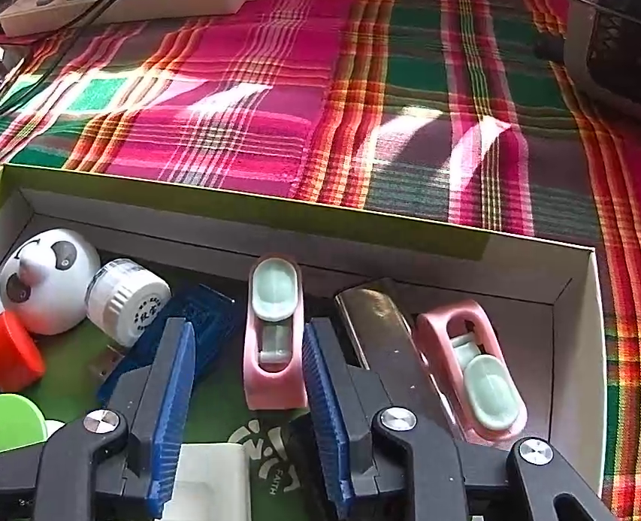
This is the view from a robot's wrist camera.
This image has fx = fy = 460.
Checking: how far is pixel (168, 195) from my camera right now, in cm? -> Its depth is about 15.9 cm.
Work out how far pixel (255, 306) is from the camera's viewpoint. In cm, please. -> Maybe 14.2 cm.
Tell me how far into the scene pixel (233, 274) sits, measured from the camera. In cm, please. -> It's roughly 17.4 cm from the lens.
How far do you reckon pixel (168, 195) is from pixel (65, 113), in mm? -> It comes to 154 mm.
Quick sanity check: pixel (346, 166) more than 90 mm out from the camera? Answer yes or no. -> Yes.
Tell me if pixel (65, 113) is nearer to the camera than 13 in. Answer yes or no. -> Yes.
